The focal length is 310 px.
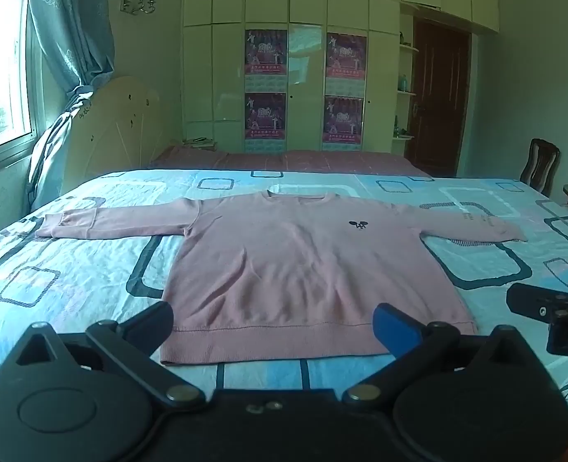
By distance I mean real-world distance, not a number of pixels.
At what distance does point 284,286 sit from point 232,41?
2.649 m

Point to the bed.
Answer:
(74,264)

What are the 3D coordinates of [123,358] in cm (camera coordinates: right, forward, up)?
(-4.2, 6.8, -3.4)

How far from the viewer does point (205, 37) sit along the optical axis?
2.336 m

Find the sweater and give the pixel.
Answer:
[306, 264]

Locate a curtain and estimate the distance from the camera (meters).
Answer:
(72,35), 0.794 meters

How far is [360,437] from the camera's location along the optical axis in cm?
4.7

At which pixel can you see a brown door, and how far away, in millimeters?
(439, 96), 3130 millimeters

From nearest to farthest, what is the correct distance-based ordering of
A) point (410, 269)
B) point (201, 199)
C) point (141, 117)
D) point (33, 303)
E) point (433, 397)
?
1. point (433, 397)
2. point (33, 303)
3. point (410, 269)
4. point (201, 199)
5. point (141, 117)

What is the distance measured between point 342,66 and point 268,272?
264.1 cm

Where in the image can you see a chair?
(539, 163)

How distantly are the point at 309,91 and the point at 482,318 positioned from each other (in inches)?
104.12

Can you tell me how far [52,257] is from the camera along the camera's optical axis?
479mm

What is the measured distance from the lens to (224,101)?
2659 millimetres

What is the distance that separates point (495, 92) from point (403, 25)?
1.302 m

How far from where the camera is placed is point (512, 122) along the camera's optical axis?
8.062ft

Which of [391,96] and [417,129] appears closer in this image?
[391,96]

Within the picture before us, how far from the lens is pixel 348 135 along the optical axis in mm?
2864

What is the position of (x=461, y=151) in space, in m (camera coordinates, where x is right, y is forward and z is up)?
(2.321, 3.448, 1.037)

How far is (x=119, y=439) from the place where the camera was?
4.1 centimetres

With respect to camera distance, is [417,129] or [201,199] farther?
[417,129]

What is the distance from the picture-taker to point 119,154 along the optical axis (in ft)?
4.720

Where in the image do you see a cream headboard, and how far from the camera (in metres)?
(116,124), 1.374 metres
